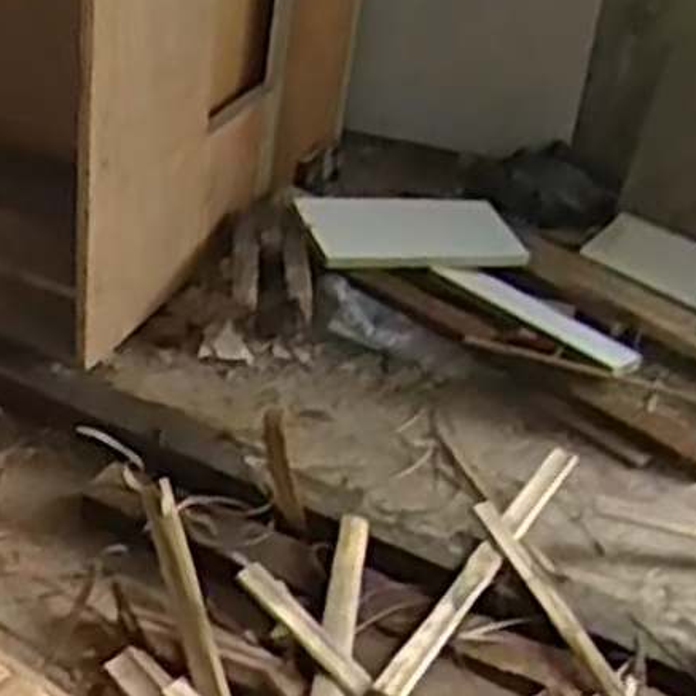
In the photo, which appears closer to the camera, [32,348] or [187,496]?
[187,496]

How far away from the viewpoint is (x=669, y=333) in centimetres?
158.5

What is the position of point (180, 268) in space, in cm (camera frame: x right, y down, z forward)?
(-20.5, -9.8, 153.0)

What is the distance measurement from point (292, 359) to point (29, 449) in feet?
1.17

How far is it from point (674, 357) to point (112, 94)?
0.76 metres

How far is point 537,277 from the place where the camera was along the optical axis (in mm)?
1638

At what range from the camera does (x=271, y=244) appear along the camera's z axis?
1529 mm

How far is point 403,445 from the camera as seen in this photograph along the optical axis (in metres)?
1.39

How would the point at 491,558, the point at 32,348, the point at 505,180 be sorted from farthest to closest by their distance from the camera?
the point at 505,180, the point at 32,348, the point at 491,558

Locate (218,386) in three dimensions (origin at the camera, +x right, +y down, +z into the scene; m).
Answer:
(-0.147, 0.043, 1.423)

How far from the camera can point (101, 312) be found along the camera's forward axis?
1.38m

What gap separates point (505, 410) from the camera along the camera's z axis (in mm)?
1467

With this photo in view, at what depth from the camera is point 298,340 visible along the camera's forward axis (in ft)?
4.88

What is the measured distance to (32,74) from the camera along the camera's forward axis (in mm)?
1573

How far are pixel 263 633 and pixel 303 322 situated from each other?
0.48m

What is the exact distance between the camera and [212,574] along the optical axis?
1144 millimetres

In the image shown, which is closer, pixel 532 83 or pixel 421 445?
pixel 421 445

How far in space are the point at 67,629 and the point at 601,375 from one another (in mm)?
689

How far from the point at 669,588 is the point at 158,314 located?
66.2cm

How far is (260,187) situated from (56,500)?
62.1cm

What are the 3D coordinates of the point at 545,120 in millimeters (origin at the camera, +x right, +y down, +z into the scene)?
(296, -343, 1911)

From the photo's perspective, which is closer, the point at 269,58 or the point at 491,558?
the point at 491,558

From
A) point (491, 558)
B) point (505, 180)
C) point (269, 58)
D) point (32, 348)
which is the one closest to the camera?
point (491, 558)
